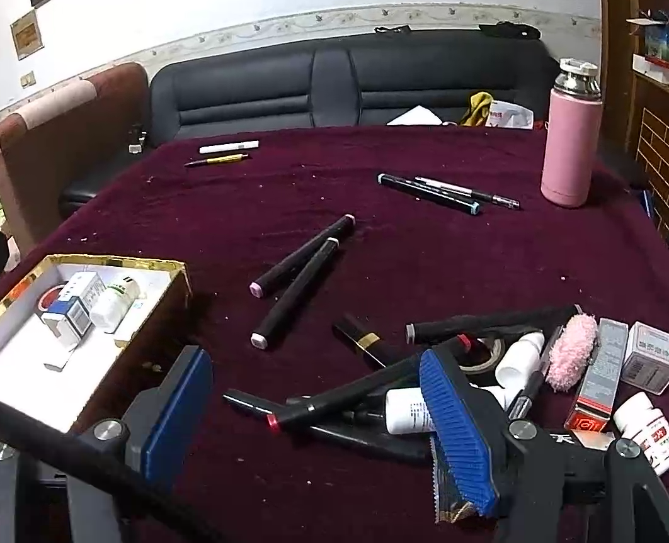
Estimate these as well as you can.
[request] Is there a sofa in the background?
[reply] Yes, there is a black sofa behind the table.
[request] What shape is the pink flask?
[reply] A tall cylinder
[request] I need the actual distance from the white bottle at (x=409, y=410) to the pink flask at (x=569, y=143), not the on-screen one. (Unit: millimeters) Number only.
[reply] 362
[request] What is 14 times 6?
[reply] 14 times 6 is 84.
[request] How far is the white bottle at (x=409, y=410) from where the picture was taken (millimeters)? Number only.
[reply] 224
[request] Report the depth value at the spot at pixel (x=118, y=340). (Unit: millimeters) Number only.
[reply] 307
[request] What depth would a depth sensor at the camera report for the box at (x=179, y=275) (millimeters)? Number only.
[reply] 334
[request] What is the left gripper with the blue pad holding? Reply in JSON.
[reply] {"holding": null}
